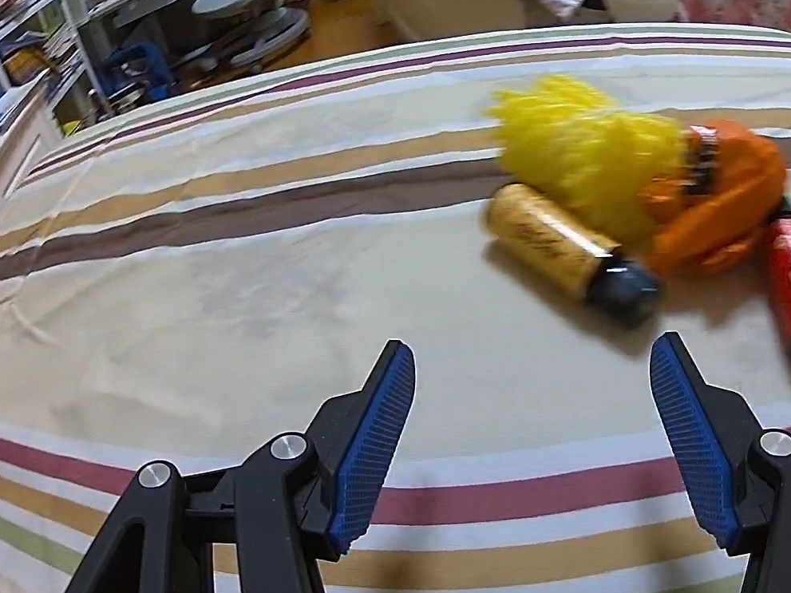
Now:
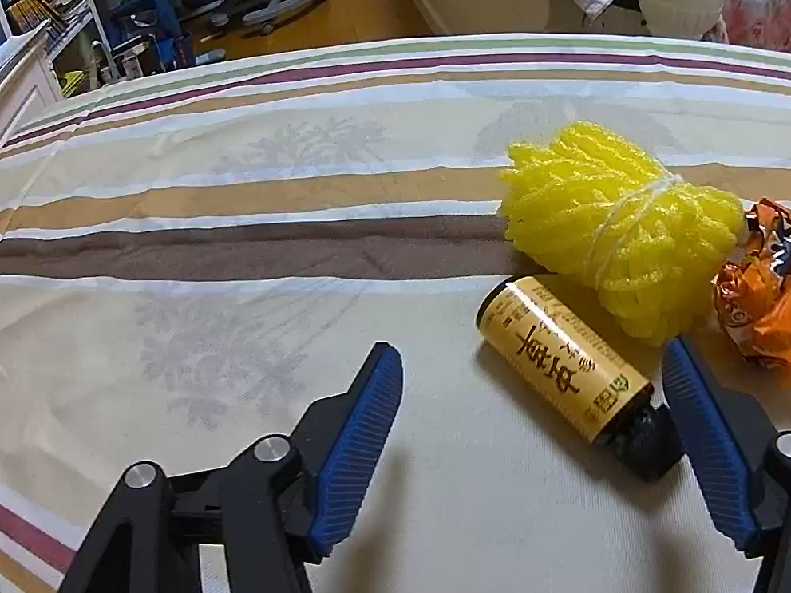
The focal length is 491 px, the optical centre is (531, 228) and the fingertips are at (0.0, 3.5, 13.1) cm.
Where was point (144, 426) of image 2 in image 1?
[203, 350]
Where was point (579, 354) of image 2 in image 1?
[560, 229]
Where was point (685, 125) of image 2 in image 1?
[643, 84]
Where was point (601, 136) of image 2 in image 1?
[570, 82]
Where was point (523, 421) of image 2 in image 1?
[525, 294]
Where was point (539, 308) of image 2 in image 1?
[529, 201]
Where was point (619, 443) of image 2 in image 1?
[600, 288]
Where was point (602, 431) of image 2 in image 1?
[584, 281]
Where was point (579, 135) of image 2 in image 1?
[545, 84]
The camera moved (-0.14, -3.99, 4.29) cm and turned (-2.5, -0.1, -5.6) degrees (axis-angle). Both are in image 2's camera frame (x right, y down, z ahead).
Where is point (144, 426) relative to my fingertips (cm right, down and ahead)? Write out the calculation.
Same point in image 1: (203, 350)
Lens distortion: too large to triangulate
Depth by eye ~ 12.0 cm
Right of the camera ~ -13.4 cm
Down from the camera ~ 6.9 cm
From the fingertips = (right, down, depth) - fingertips = (-13.4, 6.9, 12.0) - (0.0, 3.5, 13.1) = (-13.4, 3.4, -1.1) cm
Between the fingers? no
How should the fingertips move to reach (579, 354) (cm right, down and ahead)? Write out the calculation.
Same point in image 1: (560, 229)
Lens distortion: small
Without the rotation = (560, 229) rotated by (2.5, 0.1, 5.6) degrees = (562, 210)
Parallax in y = 210 - 354 = -144 px
Pixels from centre = 210 - 228 = -18 px
Depth = (focal length * move down - pixels from centre * move ahead) / parallax = (491 * (-3.99) - (-18) * 4.29) / (-144) = (-1959.09 - (-77.22)) / (-144) = -1881.87 / (-144) = 13.1 cm
Right of the camera = (x - centre x) * depth / focal length = (579 - 531) * 13.1 / 491 = 1.3 cm
Down from the camera = (y - centre y) * depth / focal length = (354 - 228) * 13.1 / 491 = 3.4 cm
From the fingertips = (right, down, depth) - fingertips = (1.3, 3.4, 13.1) - (0.0, 3.5, 13.1) = (1.3, -0.1, 0.0) cm
Between the fingers? yes
